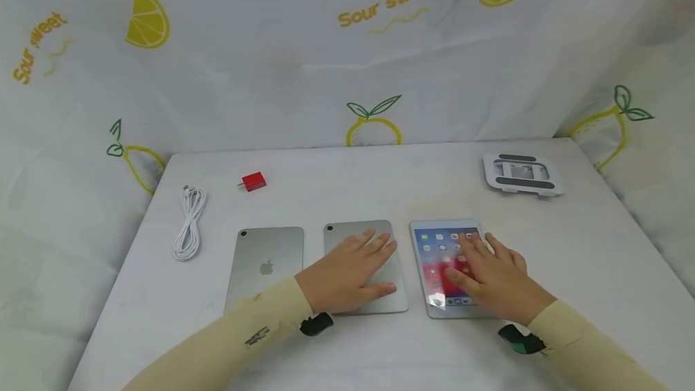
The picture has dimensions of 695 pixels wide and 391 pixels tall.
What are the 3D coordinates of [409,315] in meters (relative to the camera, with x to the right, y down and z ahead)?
(0.099, 0.216, 0.546)

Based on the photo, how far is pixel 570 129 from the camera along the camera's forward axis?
77.4 cm

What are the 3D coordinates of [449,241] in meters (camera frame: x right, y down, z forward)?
(0.191, 0.097, 0.636)

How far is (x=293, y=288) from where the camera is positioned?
0.429 meters

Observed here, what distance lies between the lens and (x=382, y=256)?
482mm

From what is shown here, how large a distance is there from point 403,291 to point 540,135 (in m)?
0.536

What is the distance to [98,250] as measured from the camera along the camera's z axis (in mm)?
563

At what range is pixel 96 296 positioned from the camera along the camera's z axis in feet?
1.796

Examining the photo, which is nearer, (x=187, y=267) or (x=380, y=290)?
(x=380, y=290)

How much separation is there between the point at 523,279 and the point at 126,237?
719 millimetres

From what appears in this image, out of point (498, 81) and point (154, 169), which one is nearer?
point (498, 81)

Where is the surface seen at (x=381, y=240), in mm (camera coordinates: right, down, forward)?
(52, 78, 522)

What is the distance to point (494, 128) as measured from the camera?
77.6cm

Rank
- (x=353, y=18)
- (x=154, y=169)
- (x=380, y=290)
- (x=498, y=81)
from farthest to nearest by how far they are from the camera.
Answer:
(x=154, y=169), (x=498, y=81), (x=353, y=18), (x=380, y=290)

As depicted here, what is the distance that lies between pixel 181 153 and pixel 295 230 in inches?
14.92

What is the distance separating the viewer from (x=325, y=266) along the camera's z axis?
454mm

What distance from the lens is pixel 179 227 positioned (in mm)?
643

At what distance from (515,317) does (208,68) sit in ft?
2.256

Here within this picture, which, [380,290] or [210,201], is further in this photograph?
[210,201]

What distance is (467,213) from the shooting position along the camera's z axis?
2.182 feet

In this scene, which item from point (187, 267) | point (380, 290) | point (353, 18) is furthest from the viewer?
point (187, 267)

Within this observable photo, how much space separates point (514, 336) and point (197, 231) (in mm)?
575

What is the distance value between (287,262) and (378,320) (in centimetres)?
19.8
